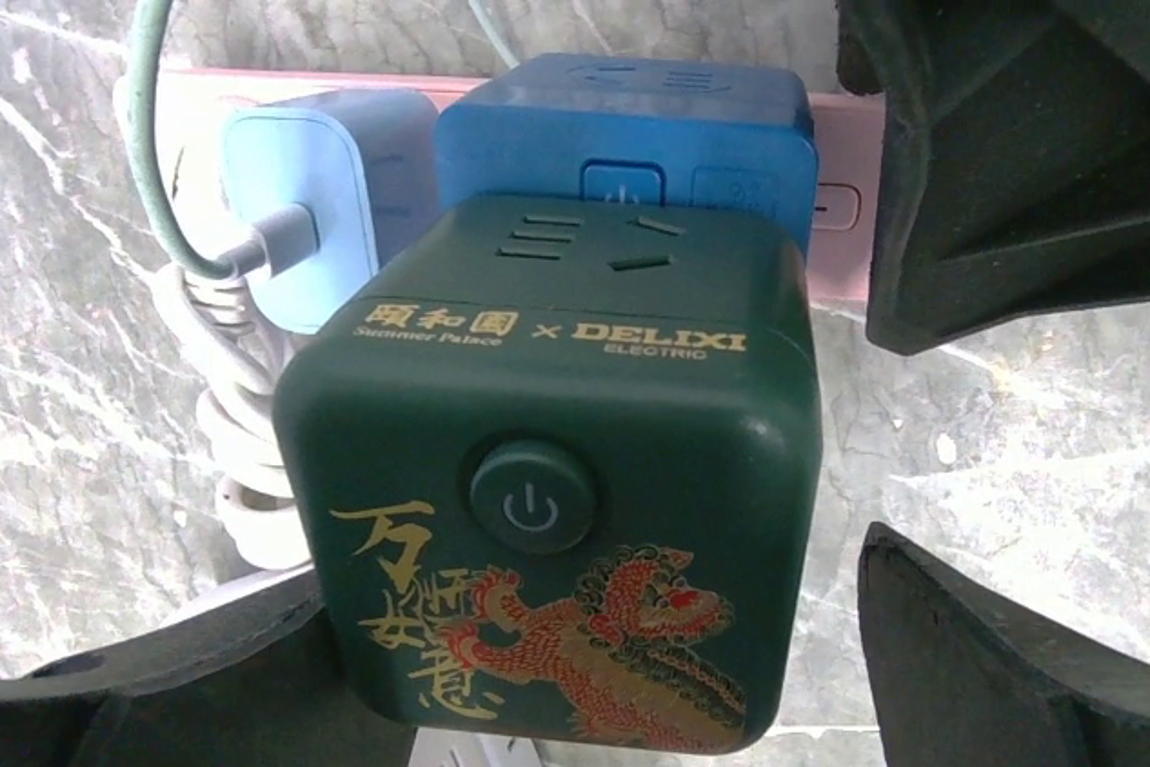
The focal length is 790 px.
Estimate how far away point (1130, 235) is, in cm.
11.4
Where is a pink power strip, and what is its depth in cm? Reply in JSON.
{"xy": [204, 95], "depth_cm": 19.4}
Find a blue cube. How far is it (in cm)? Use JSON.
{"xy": [594, 128], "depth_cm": 11.5}
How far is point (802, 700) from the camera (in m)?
0.234
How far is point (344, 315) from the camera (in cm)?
8.3
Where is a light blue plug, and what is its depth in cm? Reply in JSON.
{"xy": [327, 153], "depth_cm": 14.5}
